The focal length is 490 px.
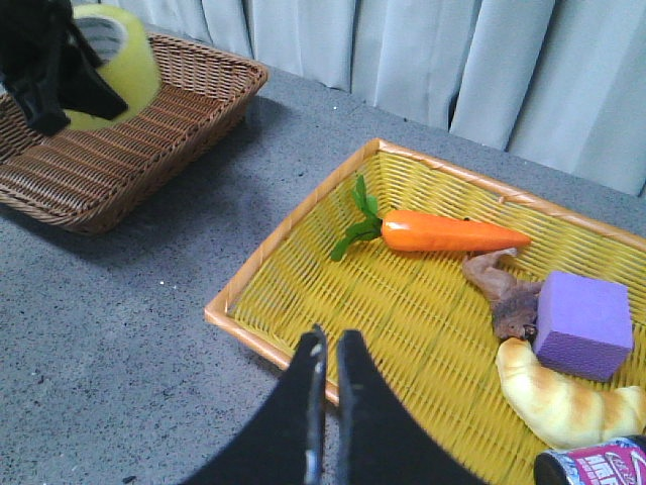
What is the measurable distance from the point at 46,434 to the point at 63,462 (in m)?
0.03

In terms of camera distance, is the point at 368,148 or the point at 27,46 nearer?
the point at 27,46

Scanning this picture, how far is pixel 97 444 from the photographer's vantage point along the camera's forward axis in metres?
0.37

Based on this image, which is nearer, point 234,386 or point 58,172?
point 234,386

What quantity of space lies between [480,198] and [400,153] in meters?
0.10

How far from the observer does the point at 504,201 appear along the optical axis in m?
0.49

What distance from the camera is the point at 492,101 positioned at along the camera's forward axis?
2.004ft

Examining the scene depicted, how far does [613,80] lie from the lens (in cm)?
52.6

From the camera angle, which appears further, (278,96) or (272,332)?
(278,96)

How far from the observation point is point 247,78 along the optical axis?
25.75 inches

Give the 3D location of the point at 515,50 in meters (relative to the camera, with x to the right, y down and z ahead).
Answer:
(0.211, -0.204, 0.559)

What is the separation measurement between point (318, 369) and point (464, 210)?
44.4cm

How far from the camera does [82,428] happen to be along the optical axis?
0.38 meters

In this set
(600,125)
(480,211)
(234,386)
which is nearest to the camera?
(234,386)

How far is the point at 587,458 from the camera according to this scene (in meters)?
0.32

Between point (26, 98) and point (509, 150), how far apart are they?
0.55 m

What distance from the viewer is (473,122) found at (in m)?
0.64

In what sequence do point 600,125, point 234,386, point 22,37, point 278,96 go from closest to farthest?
point 22,37 → point 234,386 → point 600,125 → point 278,96

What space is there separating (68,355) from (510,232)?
0.41 m

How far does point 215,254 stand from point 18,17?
26.1cm

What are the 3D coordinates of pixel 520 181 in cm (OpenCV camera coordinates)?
(23.7, -6.2, 60.8)

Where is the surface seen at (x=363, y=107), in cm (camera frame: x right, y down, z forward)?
(5.3, -17.9, 71.3)

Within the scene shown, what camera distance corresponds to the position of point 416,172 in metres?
0.53
